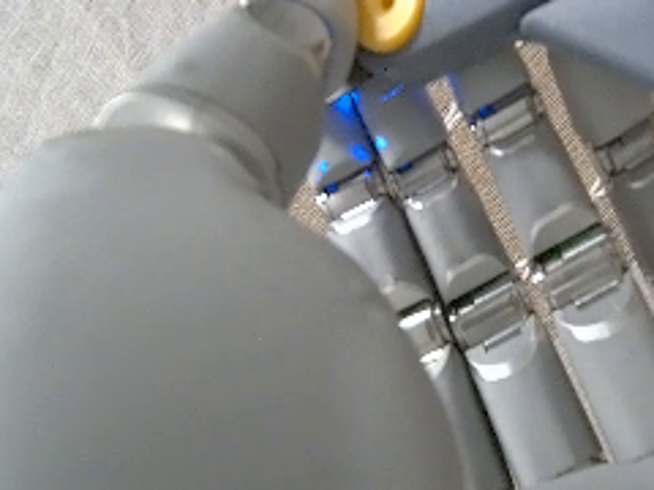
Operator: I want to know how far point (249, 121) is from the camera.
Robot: 0.081 meters from the camera.
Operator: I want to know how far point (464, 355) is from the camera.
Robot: 0.113 meters from the camera.
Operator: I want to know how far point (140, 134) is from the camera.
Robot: 0.071 meters from the camera.
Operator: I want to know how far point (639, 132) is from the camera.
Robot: 0.103 meters from the camera.
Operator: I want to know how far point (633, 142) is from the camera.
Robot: 0.104 meters from the camera.
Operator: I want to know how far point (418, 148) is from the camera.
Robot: 0.117 meters from the camera.
